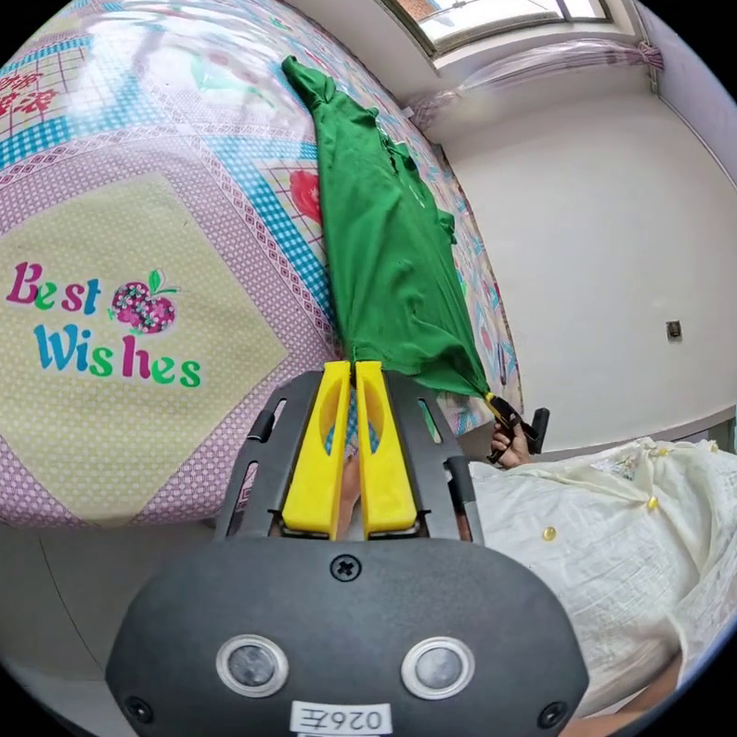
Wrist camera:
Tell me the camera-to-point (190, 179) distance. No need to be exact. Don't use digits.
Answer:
one hundred fifty-one millimetres
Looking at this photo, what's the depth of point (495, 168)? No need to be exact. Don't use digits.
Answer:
one thousand four hundred eighty-seven millimetres
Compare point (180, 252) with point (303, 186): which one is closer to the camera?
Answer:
point (180, 252)
